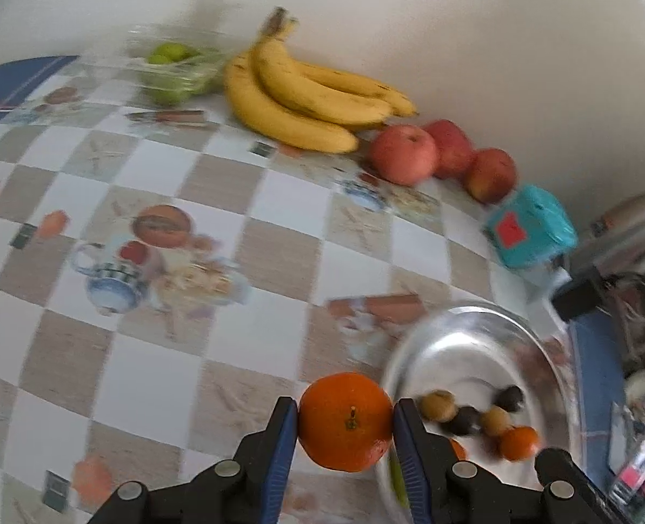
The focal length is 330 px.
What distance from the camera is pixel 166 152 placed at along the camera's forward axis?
0.931ft

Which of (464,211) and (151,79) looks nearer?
(151,79)

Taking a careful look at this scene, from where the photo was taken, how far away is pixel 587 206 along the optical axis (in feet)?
1.558

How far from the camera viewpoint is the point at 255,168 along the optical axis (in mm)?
305

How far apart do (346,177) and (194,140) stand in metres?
0.161

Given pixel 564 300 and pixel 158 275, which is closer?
pixel 158 275

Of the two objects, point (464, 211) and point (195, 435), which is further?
point (464, 211)

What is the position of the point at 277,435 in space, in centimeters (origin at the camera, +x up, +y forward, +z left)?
(-4.7, 8.2, 1.3)

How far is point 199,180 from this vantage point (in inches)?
10.93

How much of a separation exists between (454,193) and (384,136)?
0.135 meters

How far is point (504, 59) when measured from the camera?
33.6 centimetres

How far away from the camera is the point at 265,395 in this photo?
8.02 inches

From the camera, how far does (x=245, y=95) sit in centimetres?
31.3

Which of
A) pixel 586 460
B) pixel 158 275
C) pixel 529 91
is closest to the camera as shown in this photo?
pixel 158 275

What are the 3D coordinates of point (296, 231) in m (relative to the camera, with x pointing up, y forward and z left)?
(0.026, 0.281, 0.022)

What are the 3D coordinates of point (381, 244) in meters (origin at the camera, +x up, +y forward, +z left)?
(0.017, 0.306, -0.055)

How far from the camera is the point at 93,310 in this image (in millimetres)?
193

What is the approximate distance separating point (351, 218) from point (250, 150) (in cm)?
12.2

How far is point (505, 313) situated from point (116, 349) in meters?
0.321

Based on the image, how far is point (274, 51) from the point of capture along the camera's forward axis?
301 mm

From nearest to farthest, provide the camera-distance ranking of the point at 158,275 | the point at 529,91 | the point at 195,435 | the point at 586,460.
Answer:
the point at 195,435 → the point at 158,275 → the point at 586,460 → the point at 529,91

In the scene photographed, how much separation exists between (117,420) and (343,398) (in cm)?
15.7

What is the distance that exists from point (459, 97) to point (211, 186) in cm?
34.9
